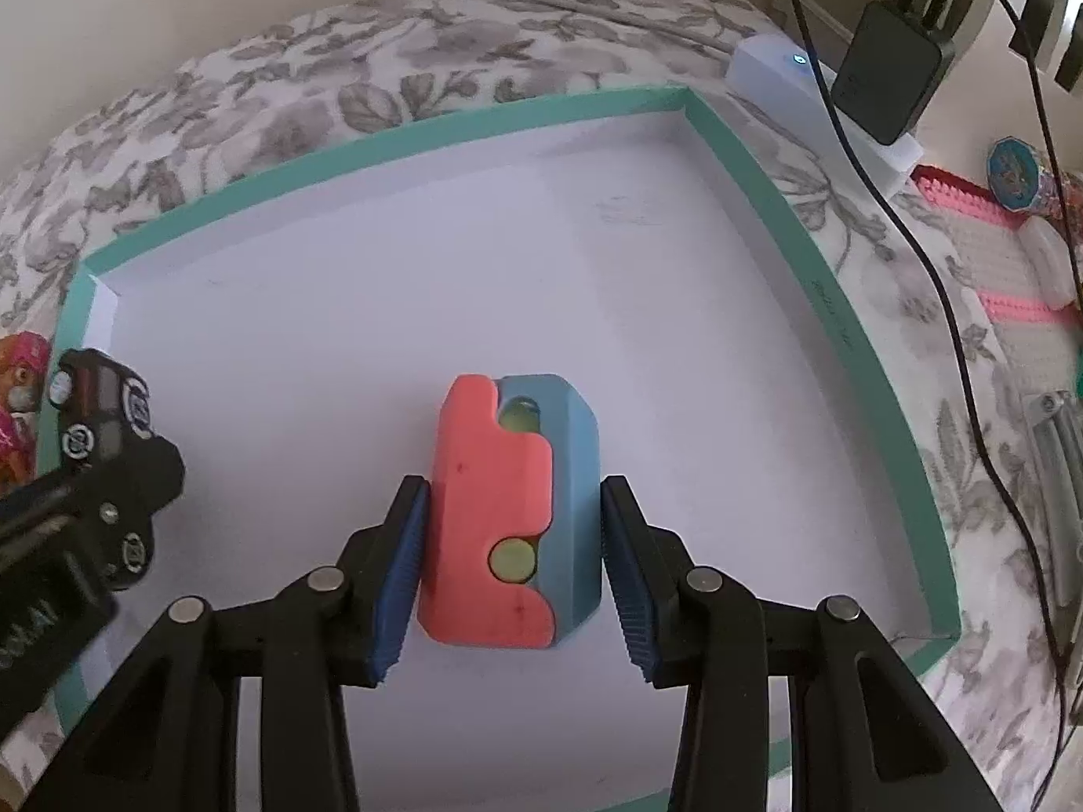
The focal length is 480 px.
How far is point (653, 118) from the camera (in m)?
0.180
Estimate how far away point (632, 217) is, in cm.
17.4
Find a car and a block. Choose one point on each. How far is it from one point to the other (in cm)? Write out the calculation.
Car: pixel (99, 412), depth ≈ 9.6 cm
Block: pixel (510, 515), depth ≈ 10.4 cm
Offset across the image ≈ 11.4 cm
Depth offset = 10.4 - 9.6 = 0.8 cm
Straight-line distance = √(offset across the image² + depth offset²) = √(11.4² + 0.8²) = 11.4 cm
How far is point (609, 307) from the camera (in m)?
0.157
